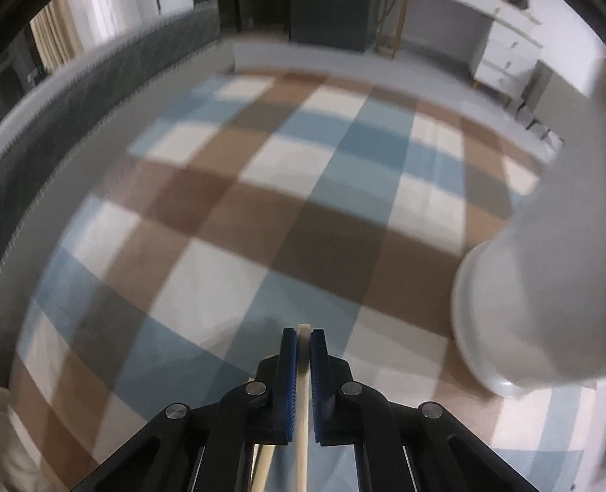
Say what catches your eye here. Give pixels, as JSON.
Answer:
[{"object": "white utensil holder", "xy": [550, 272]}]

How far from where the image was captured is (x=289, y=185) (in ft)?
0.656

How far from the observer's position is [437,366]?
0.131m

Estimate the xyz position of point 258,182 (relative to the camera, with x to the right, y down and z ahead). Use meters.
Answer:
(-0.035, -0.051, 0.202)

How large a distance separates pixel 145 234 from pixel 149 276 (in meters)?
0.039

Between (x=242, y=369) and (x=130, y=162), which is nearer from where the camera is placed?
(x=242, y=369)

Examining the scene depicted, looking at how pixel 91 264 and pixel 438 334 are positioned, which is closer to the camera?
pixel 438 334

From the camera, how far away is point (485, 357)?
106 mm

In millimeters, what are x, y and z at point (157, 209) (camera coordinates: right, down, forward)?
(-121, -32, 191)

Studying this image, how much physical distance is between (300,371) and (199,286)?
8.6cm

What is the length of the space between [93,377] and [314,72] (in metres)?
0.433

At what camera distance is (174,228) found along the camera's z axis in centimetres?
18.1

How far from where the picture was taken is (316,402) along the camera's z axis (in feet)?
0.237

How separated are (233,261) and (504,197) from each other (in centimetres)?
26.2

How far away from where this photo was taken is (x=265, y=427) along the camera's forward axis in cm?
6.1

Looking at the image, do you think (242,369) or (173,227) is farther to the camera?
(173,227)

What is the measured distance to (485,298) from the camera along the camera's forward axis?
111mm

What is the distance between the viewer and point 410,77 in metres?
1.122
